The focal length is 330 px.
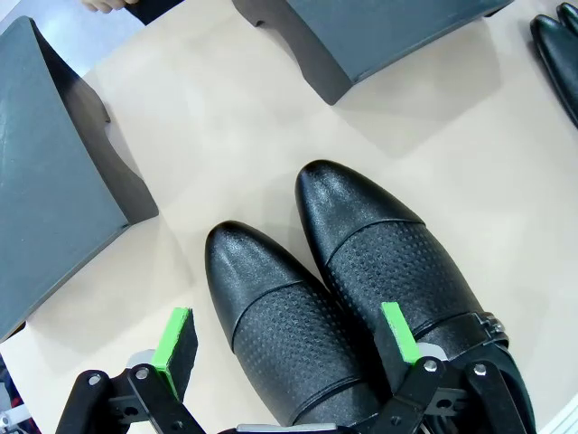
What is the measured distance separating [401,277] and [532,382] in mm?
198

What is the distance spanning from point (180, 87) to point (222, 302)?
204mm

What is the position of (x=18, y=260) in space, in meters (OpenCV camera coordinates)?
(-0.217, 0.031, 0.198)

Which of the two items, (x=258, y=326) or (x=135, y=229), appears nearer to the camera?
(x=258, y=326)

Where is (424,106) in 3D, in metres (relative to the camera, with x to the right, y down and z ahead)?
(0.119, -0.101, 0.258)

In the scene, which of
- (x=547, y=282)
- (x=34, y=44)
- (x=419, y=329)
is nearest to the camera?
(x=419, y=329)

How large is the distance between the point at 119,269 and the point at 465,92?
1.164ft

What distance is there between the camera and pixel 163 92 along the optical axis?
285 mm

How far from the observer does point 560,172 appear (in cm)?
23.7

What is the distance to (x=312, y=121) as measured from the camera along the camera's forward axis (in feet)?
0.872

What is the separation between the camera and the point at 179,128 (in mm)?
277

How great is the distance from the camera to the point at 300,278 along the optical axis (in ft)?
0.691

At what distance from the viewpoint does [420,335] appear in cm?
15.8

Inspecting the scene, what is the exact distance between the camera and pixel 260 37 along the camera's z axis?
0.928ft

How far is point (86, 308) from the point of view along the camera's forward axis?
0.868 feet

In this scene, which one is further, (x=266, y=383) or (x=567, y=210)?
(x=567, y=210)

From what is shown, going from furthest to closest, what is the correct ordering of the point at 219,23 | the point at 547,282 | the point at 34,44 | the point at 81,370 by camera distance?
the point at 219,23, the point at 81,370, the point at 547,282, the point at 34,44

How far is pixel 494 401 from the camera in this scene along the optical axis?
0.075 metres

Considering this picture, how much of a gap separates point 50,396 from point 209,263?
269 millimetres

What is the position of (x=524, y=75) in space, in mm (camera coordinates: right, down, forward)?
(244, -152, 252)

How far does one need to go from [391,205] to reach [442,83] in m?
0.142

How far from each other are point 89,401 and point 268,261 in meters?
0.148
